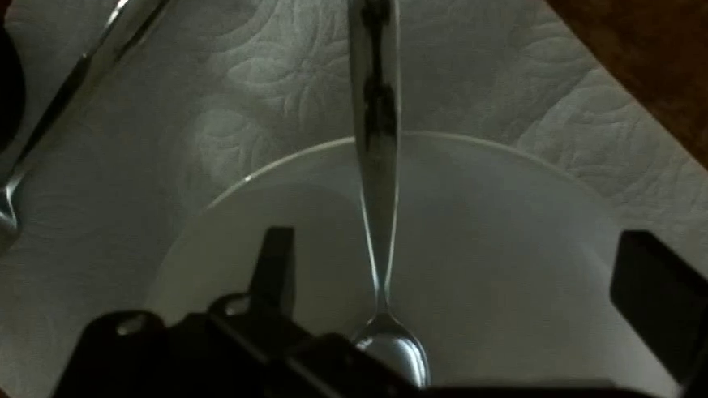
Q1. Which is at a greater distance from the camera, the surface at column 133, row 314 or the spoon at column 377, row 160? Answer in a sentence.
A1. Of the surface at column 133, row 314 and the spoon at column 377, row 160, the camera is farther from the spoon at column 377, row 160.

Q2. Tell me the distance from the camera to the plate at column 506, row 256. Answer in a sentence.
A2. The plate at column 506, row 256 is at a depth of 0.232m.

Q3. Camera-to-surface at column 635, row 100 range? Answer in a sentence.
A3. The surface at column 635, row 100 is at a depth of 0.227m.

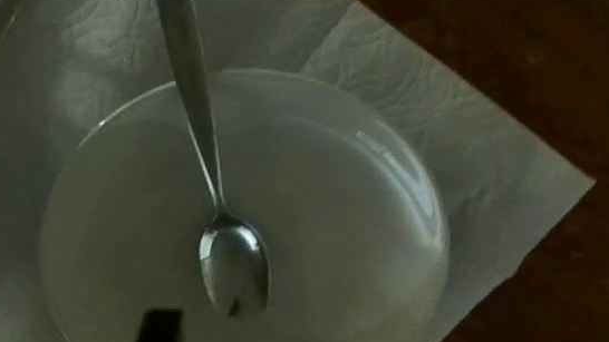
Q4. Tell me the distance from the camera to the plate at column 339, row 205. Answer in a sentence.
A4. The plate at column 339, row 205 is at a depth of 0.436m.

Q5. Camera-to-paper mat at column 283, row 6 range? Answer in a sentence.
A5. The paper mat at column 283, row 6 is at a depth of 0.411m.

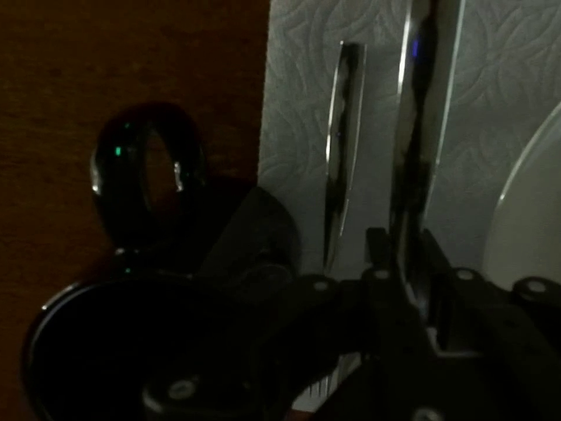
Q6. Tell me the distance from the camera to the fork at column 345, row 135. Answer in a sentence.
A6. The fork at column 345, row 135 is at a depth of 0.197m.

Q7. Camera-to-surface at column 43, row 121 range? Answer in a sentence.
A7. The surface at column 43, row 121 is at a depth of 0.206m.

